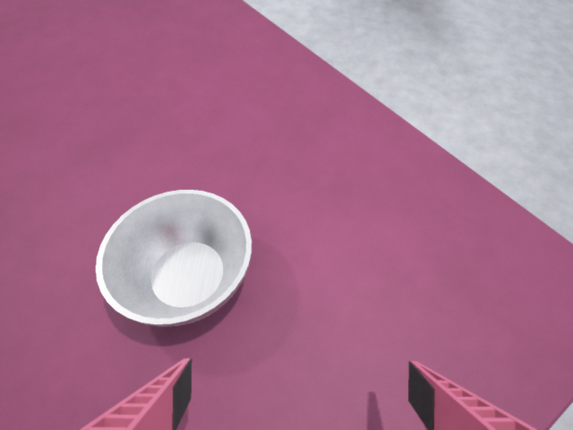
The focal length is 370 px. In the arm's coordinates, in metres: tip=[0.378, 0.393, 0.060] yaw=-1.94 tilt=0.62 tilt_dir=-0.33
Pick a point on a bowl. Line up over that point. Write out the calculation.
Bowl: at (174, 258)
Spot straight below the gripper: (298, 399)
Error right in the image ≈ -0.084 m
Error up in the image ≈ 0.087 m
Image right, in the arm's axes = (cos(yaw), sin(yaw)) = (cos(-1.94), sin(-1.94)) = (-0.361, -0.933)
Image up, in the arm's axes = (-sin(yaw), cos(yaw)) = (0.933, -0.361)
Move = error right × image right + error up × image up = -0.084 × (-0.361, -0.933) + 0.087 × (0.933, -0.361) = (0.111, 0.047) m
Goal = tip + move = (0.378, 0.393) + (0.111, 0.047) = (0.489, 0.440) m
Length of the move = √(0.111² + 0.047²) = 0.121 m
Lined up before the move (within 0.02 m)? 0.121 ≥ 0.02, so no
